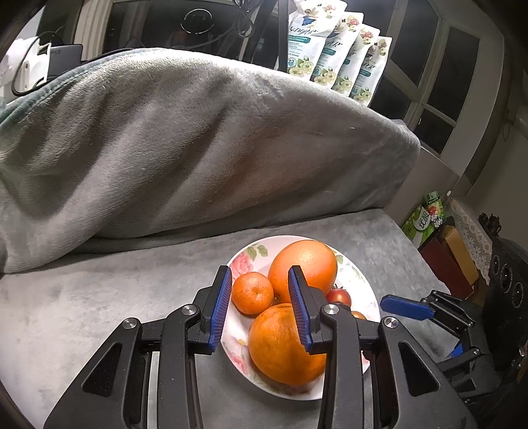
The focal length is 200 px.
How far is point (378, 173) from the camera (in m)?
0.315
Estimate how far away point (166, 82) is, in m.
0.117
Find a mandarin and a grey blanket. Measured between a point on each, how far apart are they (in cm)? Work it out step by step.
Mandarin: pixel (252, 293), depth ≈ 15.8 cm
Grey blanket: pixel (184, 148), depth ≈ 15.1 cm
Difference across the image ≈ 13.0 cm
Depth difference = 15.8 - 15.1 = 0.7 cm
Total distance = √(difference across the image² + depth difference²) = √(13.0² + 0.7²) = 13.0 cm
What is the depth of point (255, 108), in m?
0.153
